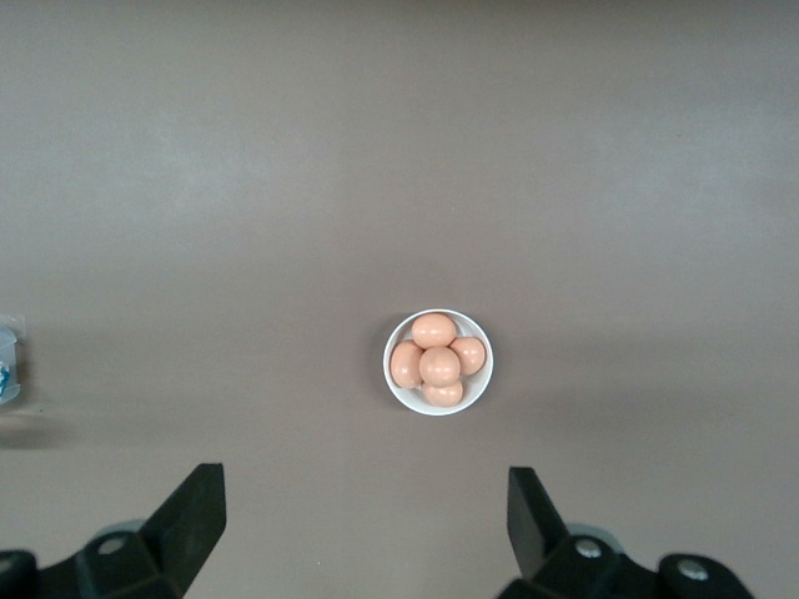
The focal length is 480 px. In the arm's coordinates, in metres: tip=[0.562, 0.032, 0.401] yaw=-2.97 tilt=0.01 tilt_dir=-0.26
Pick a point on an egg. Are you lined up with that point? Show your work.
Egg: pixel (433, 330)
Going straight down, the gripper lands at: (393, 314)
Error right in the picture ≈ 0.044 m
Error up in the picture ≈ -0.011 m
Picture right, in the arm's axes = (cos(yaw), sin(yaw)) = (cos(-2.97), sin(-2.97)) = (-0.985, -0.171)
Picture up, in the arm's axes = (-sin(yaw), cos(yaw)) = (0.171, -0.985)
Move = error right × picture right + error up × picture up = 0.044 × (-0.985, -0.171) + (-0.011) × (0.171, -0.985) = (-0.045, 0.003) m
New position = tip + move = (0.562, 0.032) + (-0.045, 0.003) = (0.517, 0.035) m
Distance to move = √((-0.045)² + 0.003²) = 0.045 m
Lined up (within 0.02 m)? 0.045 ≥ 0.02, so no
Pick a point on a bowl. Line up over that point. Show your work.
Bowl: pixel (476, 383)
Going straight down, the gripper lands at: (393, 314)
Error right in the picture ≈ 0.091 m
Error up in the picture ≈ -0.073 m
Picture right, in the arm's axes = (cos(yaw), sin(yaw)) = (cos(-2.97), sin(-2.97)) = (-0.985, -0.171)
Picture up, in the arm's axes = (-sin(yaw), cos(yaw)) = (0.171, -0.985)
Move = error right × picture right + error up × picture up = 0.091 × (-0.985, -0.171) + (-0.073) × (0.171, -0.985) = (-0.102, 0.056) m
New position = tip + move = (0.562, 0.032) + (-0.102, 0.056) = (0.460, 0.088) m
Distance to move = √((-0.102)² + 0.056²) = 0.116 m
Lined up already (within 0.02 m)? 0.116 ≥ 0.02, so no
